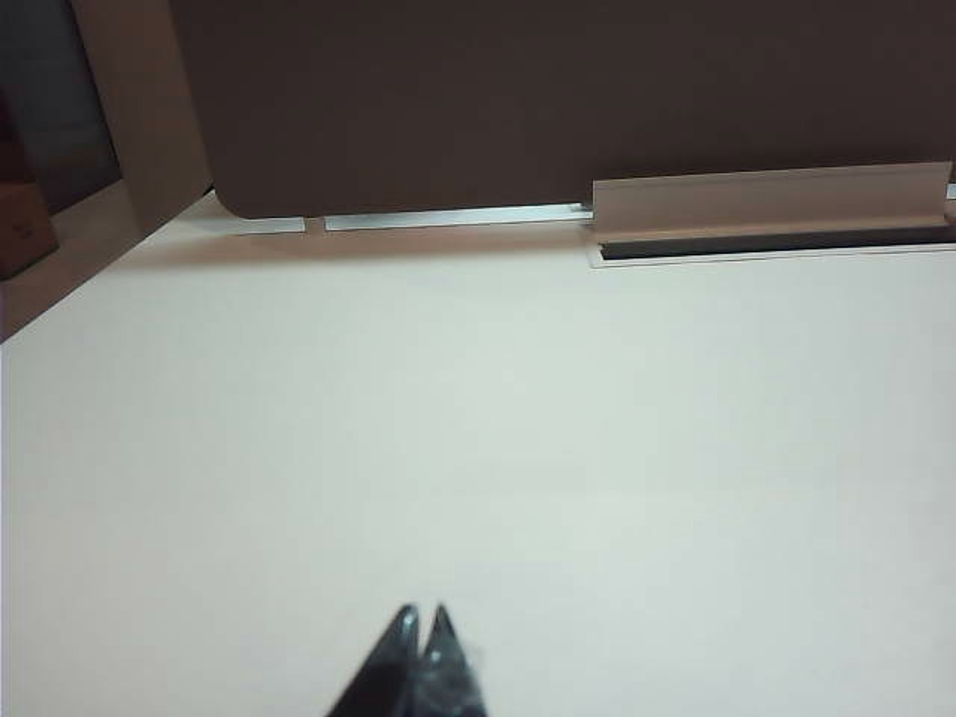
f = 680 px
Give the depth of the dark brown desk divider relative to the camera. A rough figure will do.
about 726 mm
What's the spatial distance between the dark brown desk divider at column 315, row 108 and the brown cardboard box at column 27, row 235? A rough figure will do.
about 1962 mm
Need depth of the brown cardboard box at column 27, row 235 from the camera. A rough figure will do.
about 2188 mm
